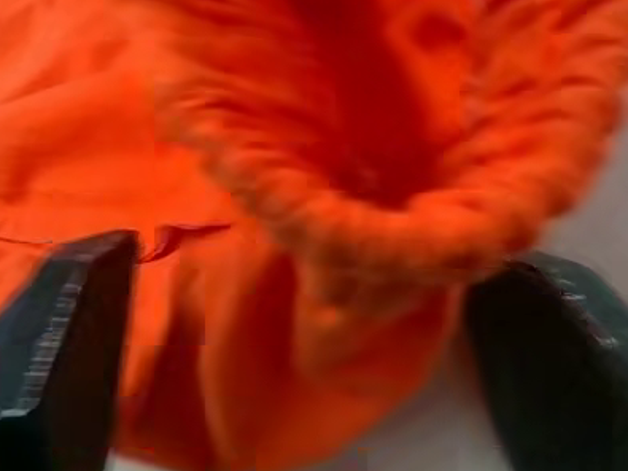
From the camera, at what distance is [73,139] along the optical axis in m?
0.148

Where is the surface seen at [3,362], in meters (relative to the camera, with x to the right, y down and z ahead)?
(-0.031, 0.013, 0.061)

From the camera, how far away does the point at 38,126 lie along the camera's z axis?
0.151 meters

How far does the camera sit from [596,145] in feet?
0.220

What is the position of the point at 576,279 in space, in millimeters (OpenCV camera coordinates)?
(31, 5, 78)

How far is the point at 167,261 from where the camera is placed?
0.371 feet

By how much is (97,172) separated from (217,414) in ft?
0.252

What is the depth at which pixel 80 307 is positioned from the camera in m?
0.070

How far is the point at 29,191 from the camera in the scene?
0.153 m

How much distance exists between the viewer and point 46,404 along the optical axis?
5.9cm

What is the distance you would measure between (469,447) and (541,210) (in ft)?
0.149

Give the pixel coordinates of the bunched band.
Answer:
(385, 155)

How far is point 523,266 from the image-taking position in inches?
3.08
